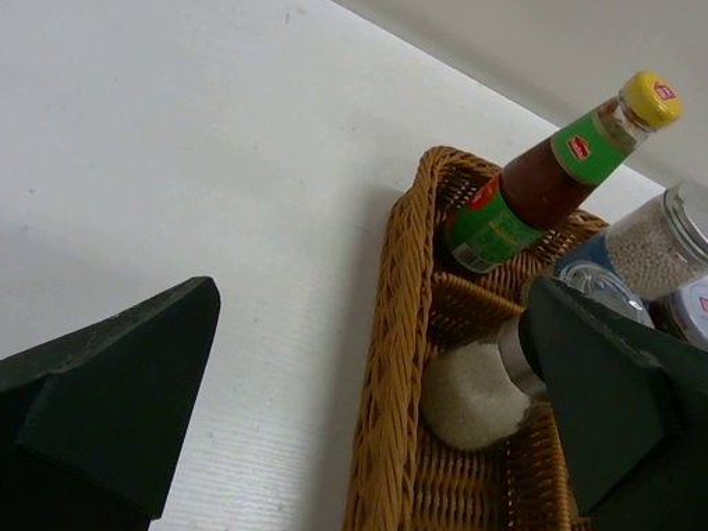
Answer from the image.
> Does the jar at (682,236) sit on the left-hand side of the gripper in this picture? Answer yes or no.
no
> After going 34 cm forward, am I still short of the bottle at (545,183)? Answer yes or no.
no
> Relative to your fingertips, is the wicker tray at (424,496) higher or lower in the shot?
lower
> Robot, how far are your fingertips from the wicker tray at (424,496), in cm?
20.6 cm
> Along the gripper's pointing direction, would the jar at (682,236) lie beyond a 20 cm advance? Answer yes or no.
no
